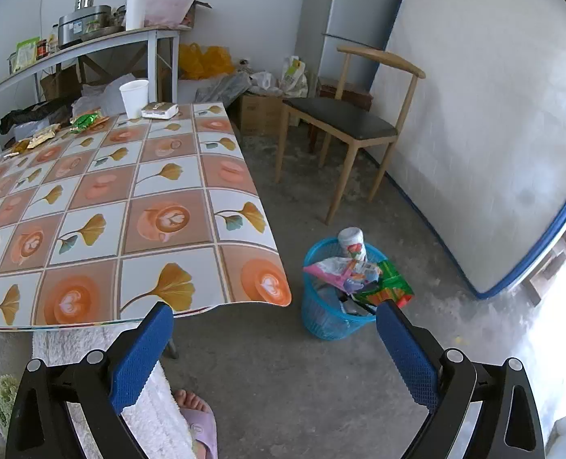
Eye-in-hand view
The camera is separated from point 460,124 by 88.2 cm.
From where the picture was taken, point 358,332 is about 70.6 cm away.
distance from point 358,332 to point 76,294 is roughly 73.9 cm
From where the picture was taken, point 76,294 is about 16.1 cm away.
Point 188,415 is at a depth of 40.3 cm.
In camera coordinates, point 274,375 has a depth of 58.0 cm.
As far as I can tell, point 236,240 is 24.8 cm from the camera.
